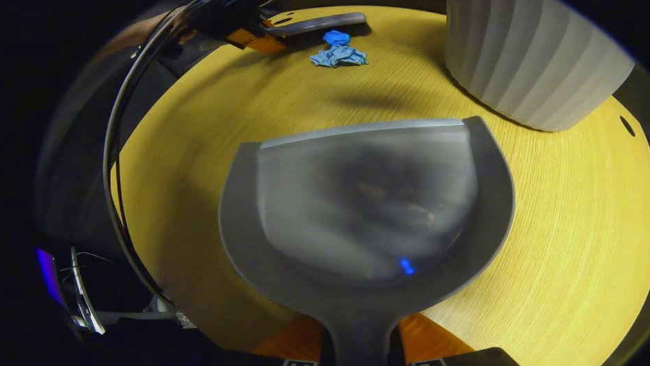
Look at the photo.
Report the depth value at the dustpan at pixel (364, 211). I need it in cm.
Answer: Its depth is about 14.9 centimeters.
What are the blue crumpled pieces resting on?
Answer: They are resting on the yellow wood-grain table.
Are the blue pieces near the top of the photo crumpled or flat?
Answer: Crumpled
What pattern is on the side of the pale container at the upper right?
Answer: slanted ridges or flutes
